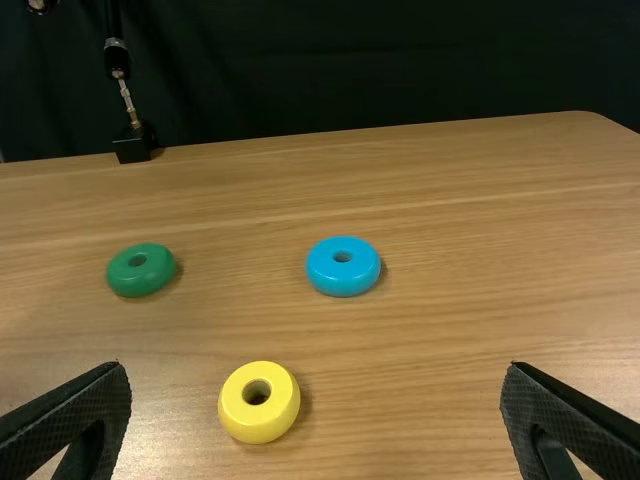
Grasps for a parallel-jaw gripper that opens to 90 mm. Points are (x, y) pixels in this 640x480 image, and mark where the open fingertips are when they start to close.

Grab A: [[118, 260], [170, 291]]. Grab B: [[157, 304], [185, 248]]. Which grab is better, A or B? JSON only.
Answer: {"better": "A", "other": "slips"}

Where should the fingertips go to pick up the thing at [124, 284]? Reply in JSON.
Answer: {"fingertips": [[97, 293], [186, 257]]}

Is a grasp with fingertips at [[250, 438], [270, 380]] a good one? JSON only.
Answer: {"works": false, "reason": "too_narrow"}

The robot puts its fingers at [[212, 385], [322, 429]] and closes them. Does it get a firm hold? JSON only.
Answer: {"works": true}

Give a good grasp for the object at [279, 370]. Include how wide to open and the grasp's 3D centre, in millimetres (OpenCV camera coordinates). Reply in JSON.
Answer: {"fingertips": [[204, 430], [315, 389]], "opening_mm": 71, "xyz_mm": [-32, 103, 237]}

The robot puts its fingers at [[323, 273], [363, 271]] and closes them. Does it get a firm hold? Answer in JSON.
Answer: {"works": false, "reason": "too_narrow"}

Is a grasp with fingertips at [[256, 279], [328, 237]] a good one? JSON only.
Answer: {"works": false, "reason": "misses"}

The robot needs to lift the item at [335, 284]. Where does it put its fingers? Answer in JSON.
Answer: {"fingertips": [[294, 273], [392, 271]]}

